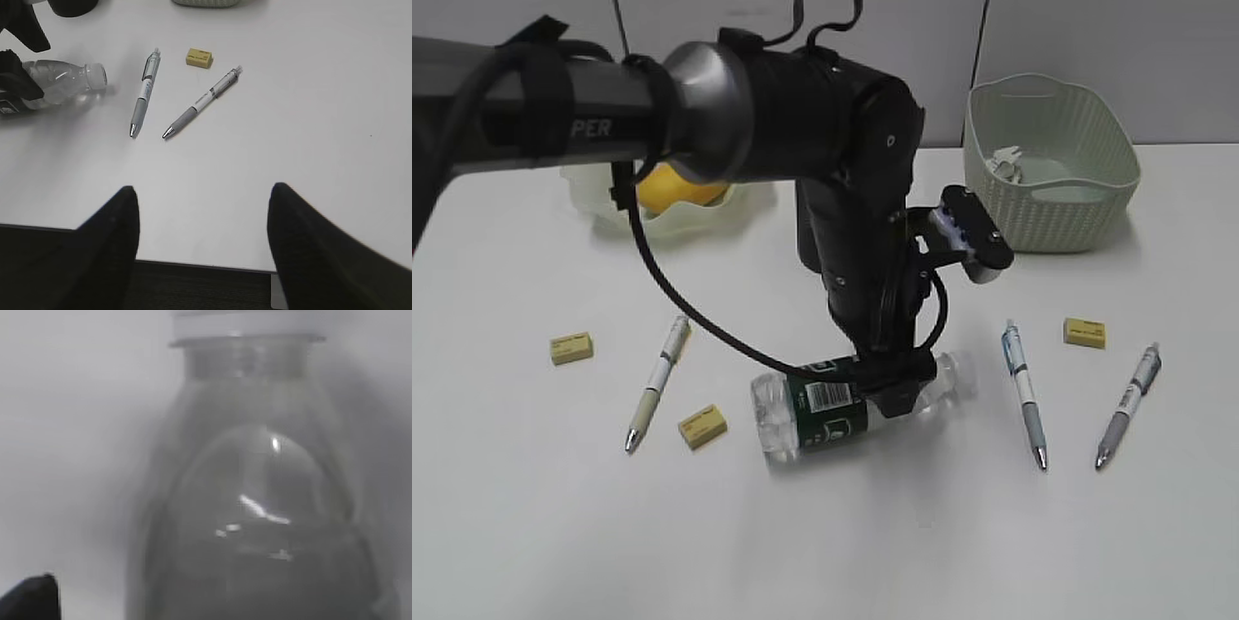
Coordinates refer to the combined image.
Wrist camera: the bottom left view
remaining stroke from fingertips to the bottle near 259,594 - 3.0 cm
